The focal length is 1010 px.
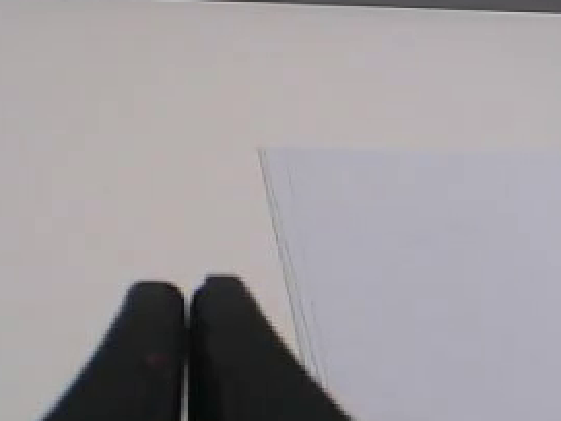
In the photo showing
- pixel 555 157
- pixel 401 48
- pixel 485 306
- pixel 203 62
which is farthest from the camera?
pixel 401 48

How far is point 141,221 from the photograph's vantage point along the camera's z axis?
476 mm

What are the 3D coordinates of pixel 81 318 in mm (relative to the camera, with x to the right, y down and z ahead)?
(-82, 45, 417)

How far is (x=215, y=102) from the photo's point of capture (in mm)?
578

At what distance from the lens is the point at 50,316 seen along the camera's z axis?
0.416 m

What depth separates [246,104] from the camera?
0.580 metres

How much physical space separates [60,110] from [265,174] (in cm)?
12.2

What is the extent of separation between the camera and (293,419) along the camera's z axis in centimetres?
8.6

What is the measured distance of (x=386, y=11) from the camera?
71.5 centimetres

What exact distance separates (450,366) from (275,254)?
0.092 meters

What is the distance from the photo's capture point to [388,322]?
442 millimetres

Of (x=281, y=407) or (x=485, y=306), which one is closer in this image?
(x=281, y=407)

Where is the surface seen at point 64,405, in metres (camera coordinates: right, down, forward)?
(-0.018, 0.017, 0.087)

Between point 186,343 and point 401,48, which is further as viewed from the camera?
point 401,48

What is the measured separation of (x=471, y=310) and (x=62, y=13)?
0.348 meters

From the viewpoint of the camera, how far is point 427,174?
54.1 centimetres

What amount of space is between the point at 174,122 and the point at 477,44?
23.8 centimetres

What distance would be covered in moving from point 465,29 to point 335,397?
1.222 ft

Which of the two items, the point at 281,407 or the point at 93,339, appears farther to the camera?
the point at 93,339

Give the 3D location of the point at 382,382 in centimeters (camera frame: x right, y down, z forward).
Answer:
(3.9, 6.7, 41.2)

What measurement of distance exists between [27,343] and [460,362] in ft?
0.572

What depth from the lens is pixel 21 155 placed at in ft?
1.671

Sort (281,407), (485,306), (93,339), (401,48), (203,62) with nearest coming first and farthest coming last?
(281,407) → (93,339) → (485,306) → (203,62) → (401,48)
